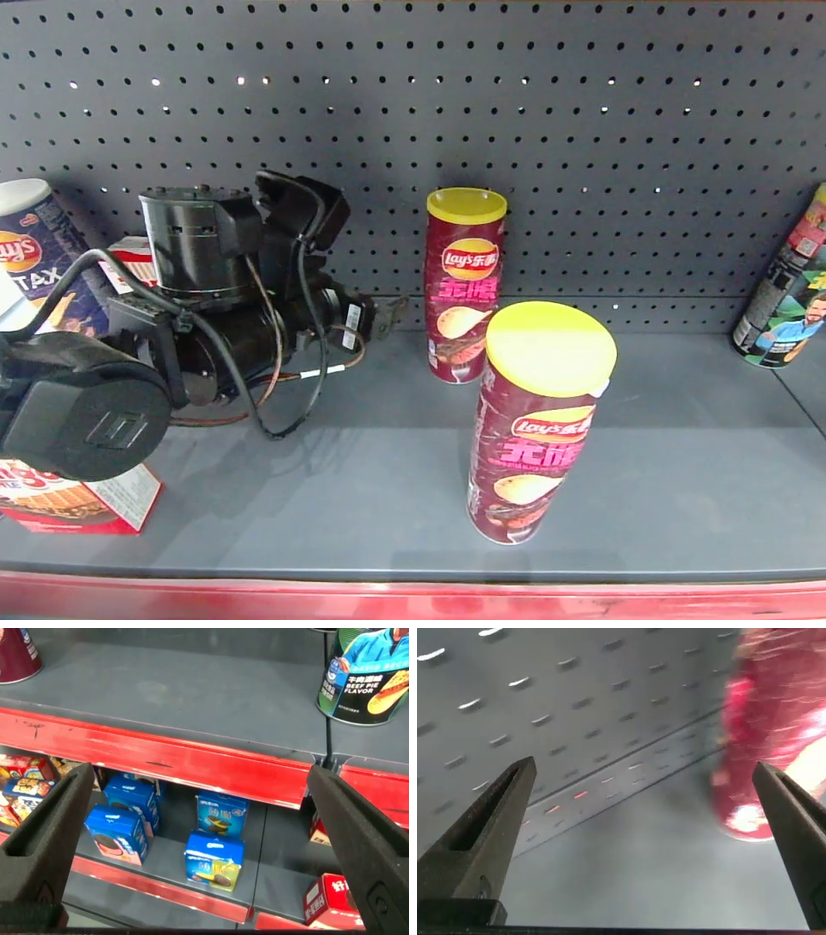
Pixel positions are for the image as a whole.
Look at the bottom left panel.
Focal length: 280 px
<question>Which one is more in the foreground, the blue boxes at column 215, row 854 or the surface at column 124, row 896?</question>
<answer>blue boxes at column 215, row 854</answer>
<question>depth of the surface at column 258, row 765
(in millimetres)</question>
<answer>234</answer>
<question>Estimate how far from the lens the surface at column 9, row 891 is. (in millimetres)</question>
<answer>61</answer>
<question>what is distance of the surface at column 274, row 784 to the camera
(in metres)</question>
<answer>0.239</answer>
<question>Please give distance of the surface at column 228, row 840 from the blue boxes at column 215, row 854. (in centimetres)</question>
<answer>3.6</answer>
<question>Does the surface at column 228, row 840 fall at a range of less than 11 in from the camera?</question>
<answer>No.</answer>
